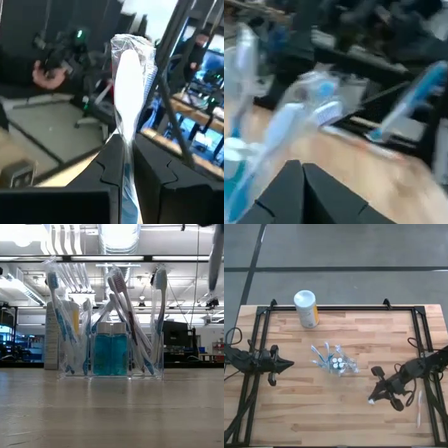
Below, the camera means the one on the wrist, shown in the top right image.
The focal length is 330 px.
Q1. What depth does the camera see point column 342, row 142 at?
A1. ~21.3 inches

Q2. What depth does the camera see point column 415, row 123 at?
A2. ~29.1 inches

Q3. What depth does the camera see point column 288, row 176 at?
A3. ~3.7 inches

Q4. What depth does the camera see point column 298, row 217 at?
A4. ~2.7 inches

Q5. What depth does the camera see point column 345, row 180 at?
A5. ~17.3 inches

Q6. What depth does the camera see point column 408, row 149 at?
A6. ~24.9 inches

